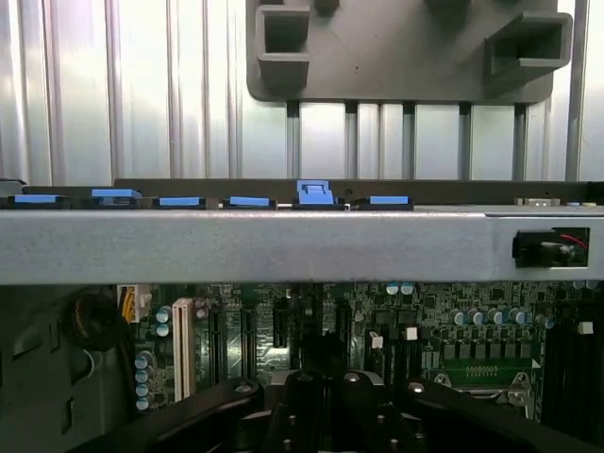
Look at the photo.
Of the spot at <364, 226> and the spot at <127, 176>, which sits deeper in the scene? spot at <127, 176>
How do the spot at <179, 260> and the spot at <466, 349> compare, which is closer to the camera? spot at <179, 260>
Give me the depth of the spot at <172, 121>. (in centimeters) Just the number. 24.6
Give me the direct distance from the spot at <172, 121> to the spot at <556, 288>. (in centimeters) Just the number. 28.1
